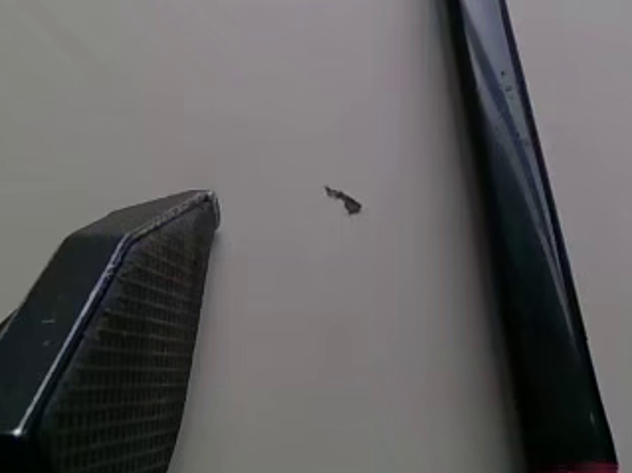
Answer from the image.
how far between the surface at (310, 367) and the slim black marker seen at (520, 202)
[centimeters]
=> 3.3
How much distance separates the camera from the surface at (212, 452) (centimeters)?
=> 9.4
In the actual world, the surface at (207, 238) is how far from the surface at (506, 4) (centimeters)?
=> 5.3
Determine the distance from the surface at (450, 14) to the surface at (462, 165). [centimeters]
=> 2.2
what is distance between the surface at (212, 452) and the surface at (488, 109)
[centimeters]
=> 5.4
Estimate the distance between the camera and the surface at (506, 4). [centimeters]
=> 10.7
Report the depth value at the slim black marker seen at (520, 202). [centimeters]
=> 9.4
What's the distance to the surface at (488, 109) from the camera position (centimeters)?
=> 10.0
